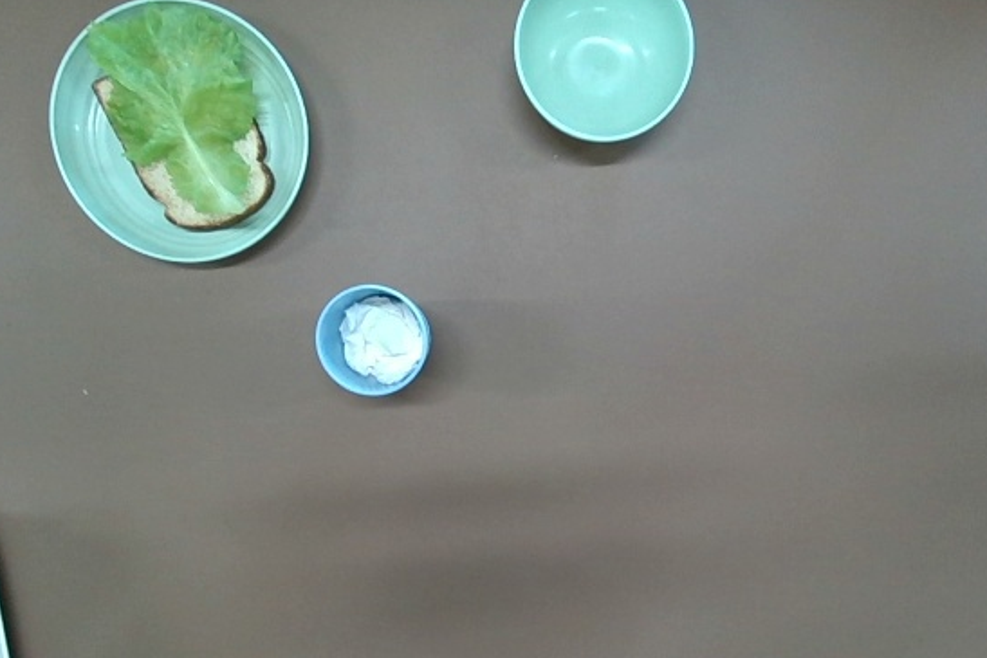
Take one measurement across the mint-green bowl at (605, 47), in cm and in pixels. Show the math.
Physical size: about 13.5 cm
Opposite edges: (515, 61), (691, 61)
Size in pixels = 691 - 515 = 176 px
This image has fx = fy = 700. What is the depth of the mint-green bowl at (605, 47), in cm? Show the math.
Distance from the camera = focal length * physical size / size in pixels = 700 * 13.5 / 176 = 53.7 cm
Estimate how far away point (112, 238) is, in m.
0.58
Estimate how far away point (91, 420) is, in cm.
60.0
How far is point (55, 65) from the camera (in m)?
0.56
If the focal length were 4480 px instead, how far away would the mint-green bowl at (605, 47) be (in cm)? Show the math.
Distance from the camera = focal length * physical size / size in pixels = 4480 * 13.5 / 176 = 343.6 cm
